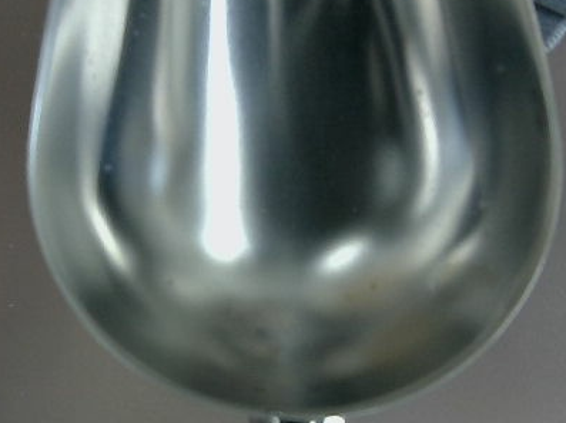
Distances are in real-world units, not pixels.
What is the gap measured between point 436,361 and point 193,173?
6.0 centimetres

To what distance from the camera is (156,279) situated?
0.404ft

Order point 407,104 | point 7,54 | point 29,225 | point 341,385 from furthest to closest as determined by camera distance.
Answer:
point 29,225, point 7,54, point 407,104, point 341,385

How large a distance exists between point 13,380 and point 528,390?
334 millimetres

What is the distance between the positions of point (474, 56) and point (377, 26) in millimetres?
22

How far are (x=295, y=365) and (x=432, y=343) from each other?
1.13 inches

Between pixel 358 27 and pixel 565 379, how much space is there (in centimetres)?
38.0

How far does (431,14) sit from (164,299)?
81 mm

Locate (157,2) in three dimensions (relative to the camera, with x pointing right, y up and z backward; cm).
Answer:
(-2.5, 4.2, -13.4)

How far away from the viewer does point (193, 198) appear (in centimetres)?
12.9

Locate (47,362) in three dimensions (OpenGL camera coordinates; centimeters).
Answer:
(-14.4, -9.2, -39.1)

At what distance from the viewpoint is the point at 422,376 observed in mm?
126

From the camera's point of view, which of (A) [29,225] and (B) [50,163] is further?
(A) [29,225]

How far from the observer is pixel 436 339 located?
0.128m

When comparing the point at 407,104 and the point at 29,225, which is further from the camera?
the point at 29,225

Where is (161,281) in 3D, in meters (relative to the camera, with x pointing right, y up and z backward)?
(-0.023, -0.013, -0.123)

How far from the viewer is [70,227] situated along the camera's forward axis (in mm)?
121

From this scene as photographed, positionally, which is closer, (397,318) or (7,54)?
(397,318)

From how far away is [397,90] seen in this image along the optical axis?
0.139 meters

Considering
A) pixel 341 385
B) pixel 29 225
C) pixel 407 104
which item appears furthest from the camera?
pixel 29 225

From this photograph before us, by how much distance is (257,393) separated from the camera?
0.366 feet

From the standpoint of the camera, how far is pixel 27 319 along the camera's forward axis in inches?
14.88

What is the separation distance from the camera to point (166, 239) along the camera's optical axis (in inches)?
4.96
